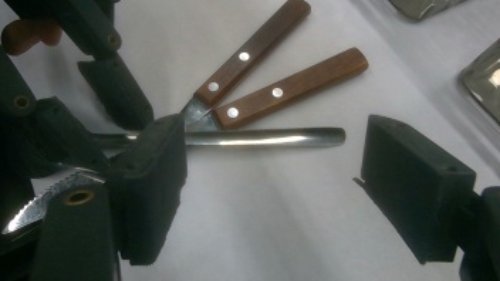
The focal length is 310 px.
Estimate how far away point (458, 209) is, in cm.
6.8
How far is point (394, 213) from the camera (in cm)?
8.3
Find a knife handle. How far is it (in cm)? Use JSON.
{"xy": [344, 65], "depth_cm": 18.1}
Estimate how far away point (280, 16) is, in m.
0.20
